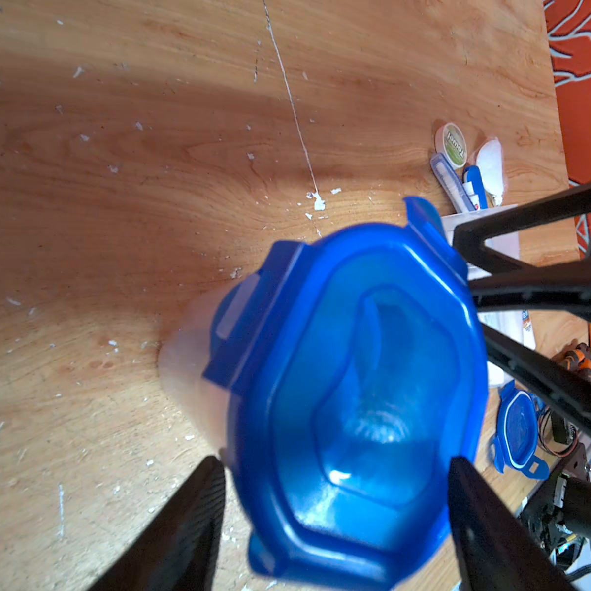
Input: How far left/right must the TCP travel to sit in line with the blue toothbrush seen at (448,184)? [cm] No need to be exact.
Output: right: 11 centimetres
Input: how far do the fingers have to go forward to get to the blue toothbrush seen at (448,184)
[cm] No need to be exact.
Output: ~28 centimetres
